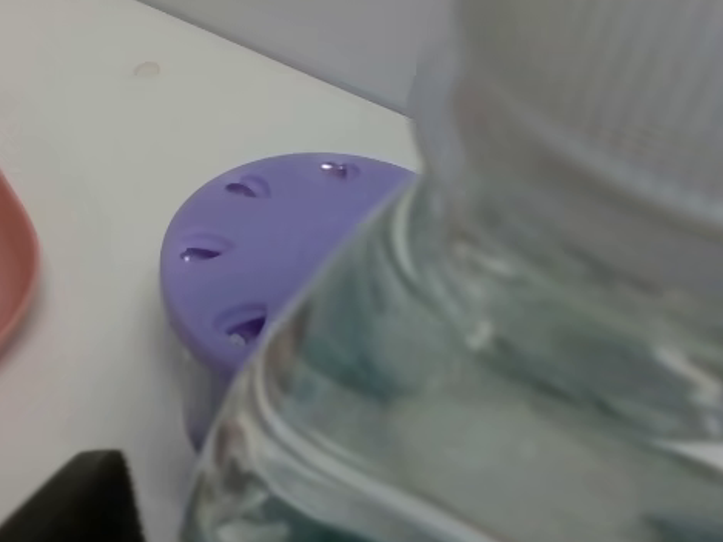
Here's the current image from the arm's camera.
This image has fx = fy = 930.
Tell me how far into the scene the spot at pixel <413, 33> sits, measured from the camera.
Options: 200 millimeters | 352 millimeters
352 millimeters
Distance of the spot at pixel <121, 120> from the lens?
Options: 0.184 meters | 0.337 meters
0.337 meters
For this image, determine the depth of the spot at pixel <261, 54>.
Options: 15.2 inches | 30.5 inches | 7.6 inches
15.2 inches
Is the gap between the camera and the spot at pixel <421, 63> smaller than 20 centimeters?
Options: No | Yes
No
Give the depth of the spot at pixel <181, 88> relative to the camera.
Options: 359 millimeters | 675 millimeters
359 millimeters
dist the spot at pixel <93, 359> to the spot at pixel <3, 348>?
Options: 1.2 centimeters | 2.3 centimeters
2.3 centimeters
